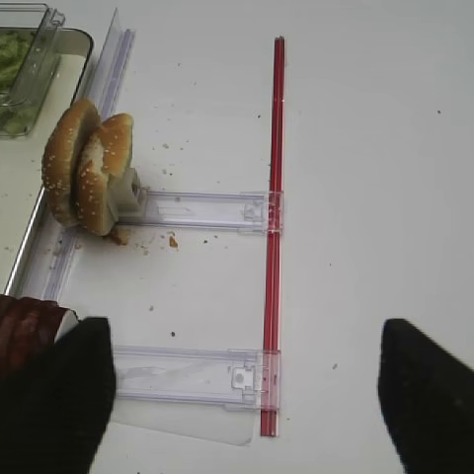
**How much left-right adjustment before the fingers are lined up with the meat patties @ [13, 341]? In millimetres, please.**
Around 130 mm to the left.

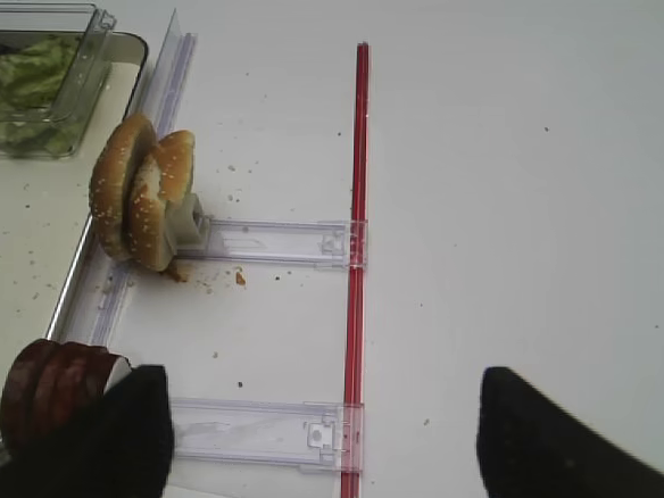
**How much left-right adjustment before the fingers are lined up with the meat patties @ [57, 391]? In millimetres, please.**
Around 130 mm to the left.

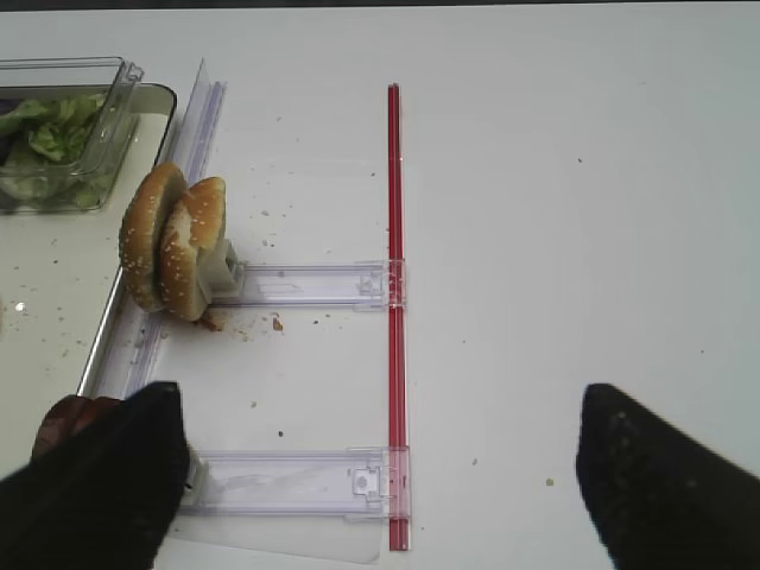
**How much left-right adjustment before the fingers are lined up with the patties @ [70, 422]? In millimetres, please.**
Around 148 mm to the left.

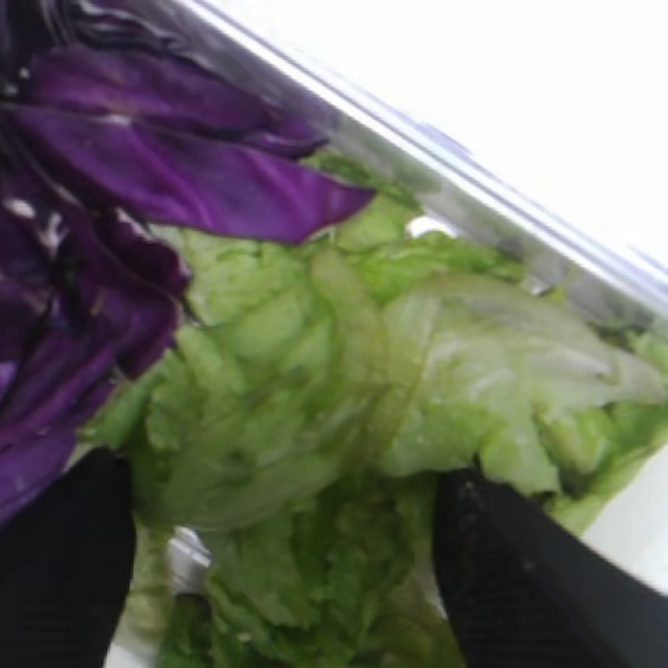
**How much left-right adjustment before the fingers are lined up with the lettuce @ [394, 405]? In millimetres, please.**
Around 18 mm to the right.

